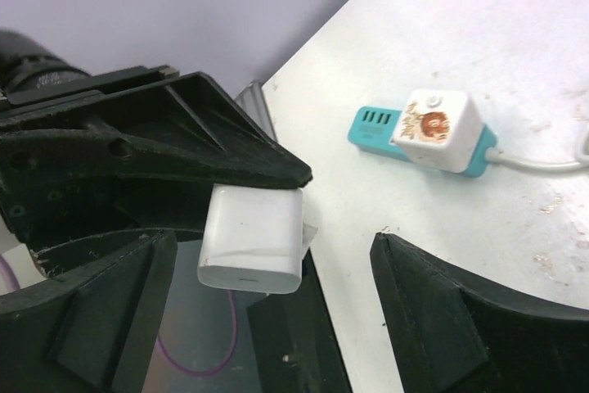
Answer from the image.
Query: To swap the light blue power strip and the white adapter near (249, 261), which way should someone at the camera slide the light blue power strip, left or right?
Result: left
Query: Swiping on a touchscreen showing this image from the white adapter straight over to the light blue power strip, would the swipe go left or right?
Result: right
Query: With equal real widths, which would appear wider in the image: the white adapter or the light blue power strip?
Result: the white adapter
